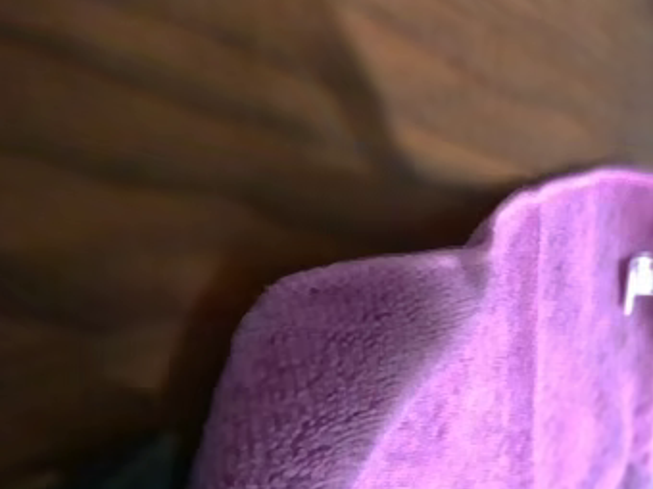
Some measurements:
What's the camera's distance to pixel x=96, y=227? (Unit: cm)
9.5 cm
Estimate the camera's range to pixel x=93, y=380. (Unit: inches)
3.8 in
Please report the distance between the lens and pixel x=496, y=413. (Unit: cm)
18.0 cm
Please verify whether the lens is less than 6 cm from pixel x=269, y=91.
no
